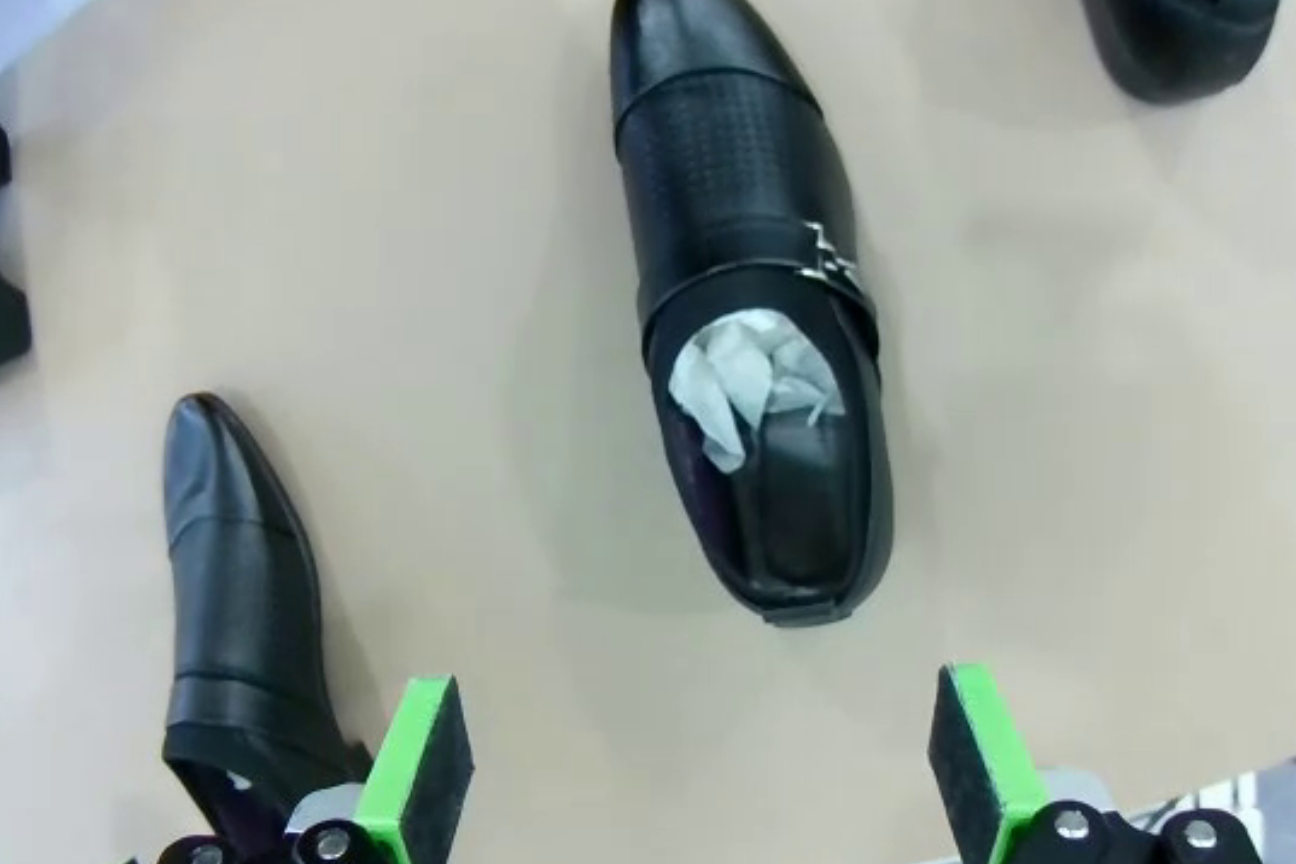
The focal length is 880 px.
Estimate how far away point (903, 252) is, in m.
0.35
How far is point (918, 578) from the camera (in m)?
0.37
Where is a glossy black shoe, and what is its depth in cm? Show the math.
Pixel: (727, 155)
Edges: (637, 304), (854, 273)
Size in the image = √((854 - 637)² + (304 - 273)²) = 219 px
Physical size ≈ 7.6 cm
Depth = focal length × physical size / size in the image = 880 × 7.6 / 219 = 30.5 cm
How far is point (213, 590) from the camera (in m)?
0.37
